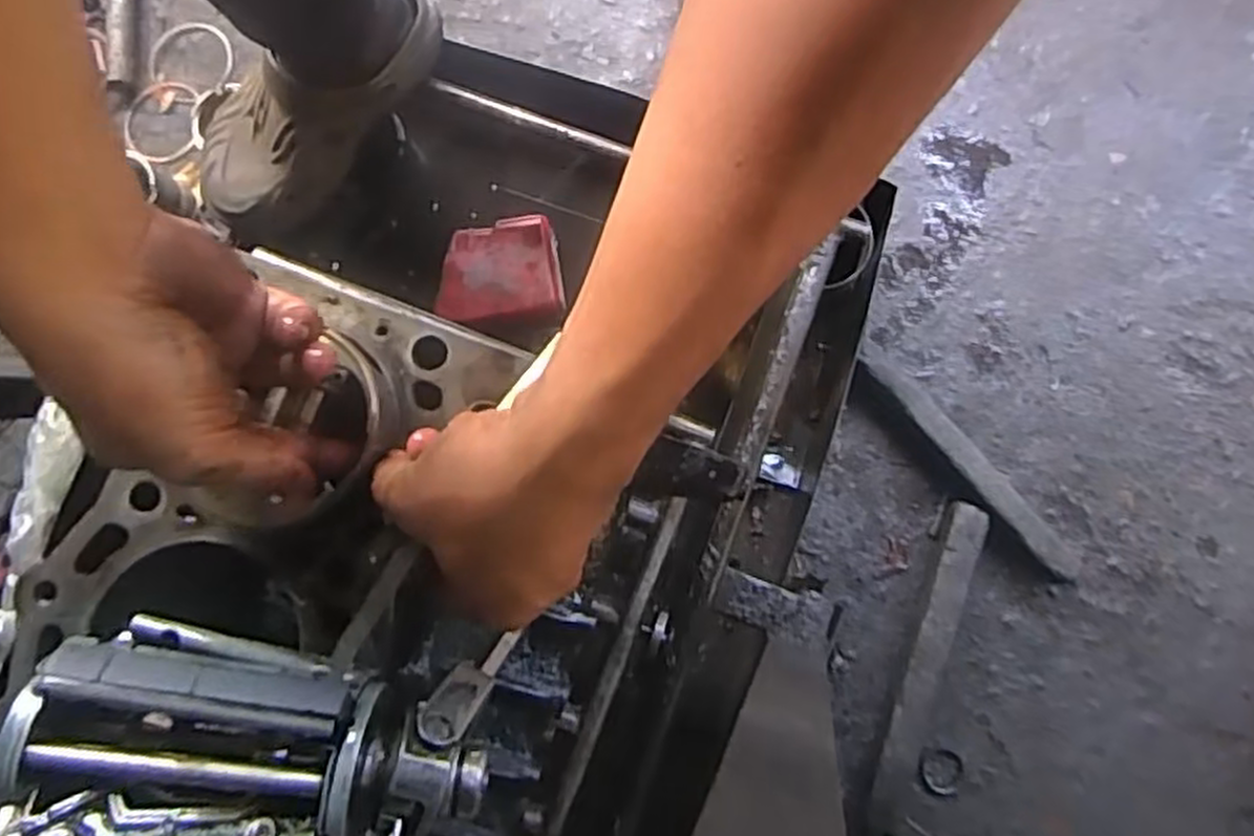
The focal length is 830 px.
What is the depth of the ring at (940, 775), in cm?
84.7
